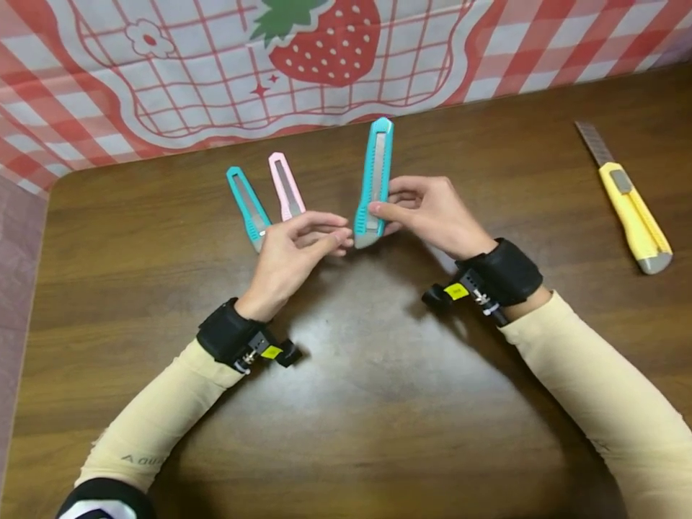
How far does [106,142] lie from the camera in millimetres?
474

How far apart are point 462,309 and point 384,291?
3.63 inches

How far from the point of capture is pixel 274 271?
13.46 inches

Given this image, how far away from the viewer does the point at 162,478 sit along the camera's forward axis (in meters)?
0.370

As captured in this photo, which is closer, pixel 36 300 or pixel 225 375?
pixel 225 375

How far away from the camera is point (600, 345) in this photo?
1.097ft

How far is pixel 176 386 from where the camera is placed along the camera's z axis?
32.6 cm

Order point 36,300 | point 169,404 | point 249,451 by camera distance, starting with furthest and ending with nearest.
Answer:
1. point 36,300
2. point 249,451
3. point 169,404

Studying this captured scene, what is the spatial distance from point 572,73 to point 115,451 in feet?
2.475

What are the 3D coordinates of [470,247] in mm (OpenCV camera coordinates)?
(114, -12, 344)

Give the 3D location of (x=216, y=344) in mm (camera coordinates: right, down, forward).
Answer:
(-125, 91, 324)

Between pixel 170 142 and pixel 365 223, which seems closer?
pixel 365 223

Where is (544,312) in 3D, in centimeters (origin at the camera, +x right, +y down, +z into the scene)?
(17.6, 5.3, 34.2)

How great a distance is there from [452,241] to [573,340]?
0.137m

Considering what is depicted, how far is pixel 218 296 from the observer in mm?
444

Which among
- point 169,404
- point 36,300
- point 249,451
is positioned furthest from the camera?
point 36,300

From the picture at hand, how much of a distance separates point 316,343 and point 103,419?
0.272 meters

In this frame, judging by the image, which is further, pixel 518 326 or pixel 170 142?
pixel 170 142

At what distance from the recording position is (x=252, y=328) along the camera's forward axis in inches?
13.21

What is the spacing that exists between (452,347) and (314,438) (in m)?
0.193

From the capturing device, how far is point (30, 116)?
0.403 metres

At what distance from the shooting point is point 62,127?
425 mm

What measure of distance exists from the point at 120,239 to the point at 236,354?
286 mm
